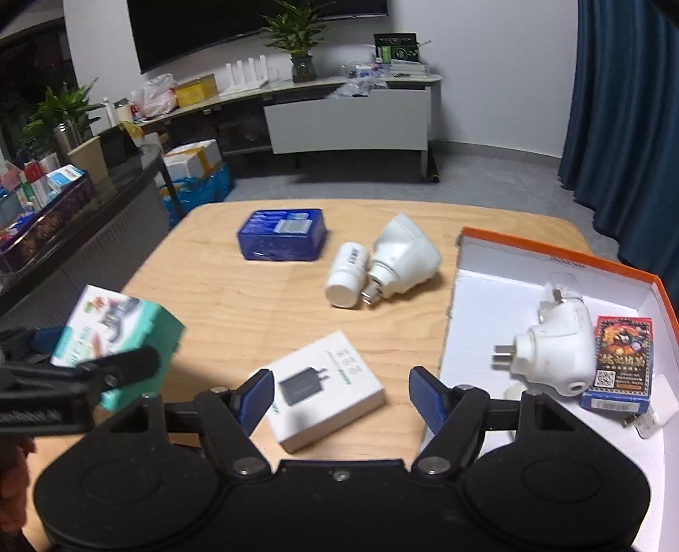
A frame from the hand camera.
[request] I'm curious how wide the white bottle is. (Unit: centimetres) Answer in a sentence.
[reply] Edge to edge, the white bottle spans 3.1 cm.
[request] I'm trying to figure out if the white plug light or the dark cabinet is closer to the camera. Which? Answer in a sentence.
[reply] Of the two, the white plug light and the dark cabinet, the one nearest the camera is the white plug light.
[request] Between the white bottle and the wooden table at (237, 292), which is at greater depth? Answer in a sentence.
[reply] Measured from the camera, the farther of the white bottle and the wooden table is the wooden table.
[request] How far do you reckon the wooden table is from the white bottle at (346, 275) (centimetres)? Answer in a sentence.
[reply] The real-world distance between the wooden table and the white bottle is approximately 11.2 cm.
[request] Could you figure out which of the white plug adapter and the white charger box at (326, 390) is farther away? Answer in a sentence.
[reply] Checking the white plug adapter against the white charger box at (326, 390), the farther from the camera turns out to be the white plug adapter.
